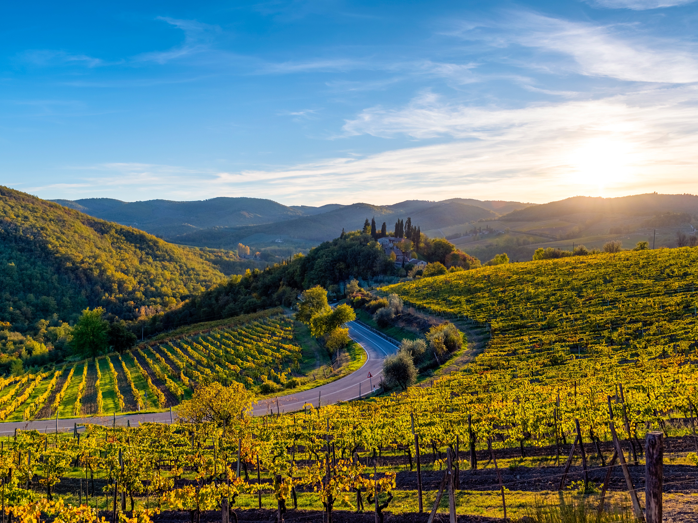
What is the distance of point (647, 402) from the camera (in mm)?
19252

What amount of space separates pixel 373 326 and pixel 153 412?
3756cm

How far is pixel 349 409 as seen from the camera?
30.1 m

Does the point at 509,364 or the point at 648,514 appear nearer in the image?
the point at 648,514

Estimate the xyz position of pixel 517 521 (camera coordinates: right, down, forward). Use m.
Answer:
(4.87, 7.51, 12.75)

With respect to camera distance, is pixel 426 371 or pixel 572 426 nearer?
pixel 572 426

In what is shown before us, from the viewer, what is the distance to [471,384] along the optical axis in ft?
109

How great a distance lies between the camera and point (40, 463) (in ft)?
72.8

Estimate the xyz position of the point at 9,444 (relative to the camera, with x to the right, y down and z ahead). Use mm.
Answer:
(-20877, 11321, 27498)

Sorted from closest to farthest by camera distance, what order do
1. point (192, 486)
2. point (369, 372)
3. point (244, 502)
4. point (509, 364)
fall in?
point (192, 486) < point (244, 502) < point (509, 364) < point (369, 372)

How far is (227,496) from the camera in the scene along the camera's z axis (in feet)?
47.9

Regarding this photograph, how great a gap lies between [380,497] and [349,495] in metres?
1.40

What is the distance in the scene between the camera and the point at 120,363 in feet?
231

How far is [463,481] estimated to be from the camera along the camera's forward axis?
17.6 m

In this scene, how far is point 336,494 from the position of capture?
14.7m

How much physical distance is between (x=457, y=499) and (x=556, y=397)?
24.8ft

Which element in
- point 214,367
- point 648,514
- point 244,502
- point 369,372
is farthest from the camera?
point 214,367

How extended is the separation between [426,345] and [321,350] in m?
21.0

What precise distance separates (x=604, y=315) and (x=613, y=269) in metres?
26.3

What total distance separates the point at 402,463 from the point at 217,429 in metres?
10.8

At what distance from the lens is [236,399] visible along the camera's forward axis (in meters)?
29.0

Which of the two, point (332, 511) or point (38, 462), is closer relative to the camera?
point (332, 511)

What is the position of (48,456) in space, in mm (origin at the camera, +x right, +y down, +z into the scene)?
(-15141, 9862, 22501)
